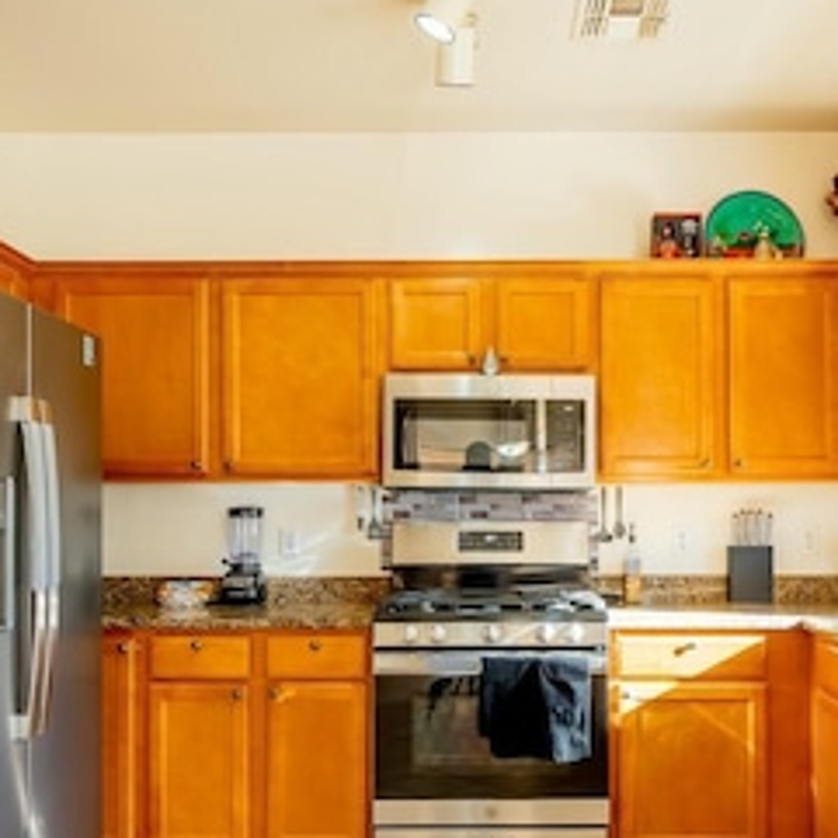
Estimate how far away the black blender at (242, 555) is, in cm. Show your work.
Endpoints: (242, 505), (242, 605)
Real size ≈ 38.9 cm
Size in the image = 605 - 505 = 100 px
Focal length ≈ 890 px
Depth = focal length * real size / size in the image = 890 * 38.9 / 100 = 346.2 cm
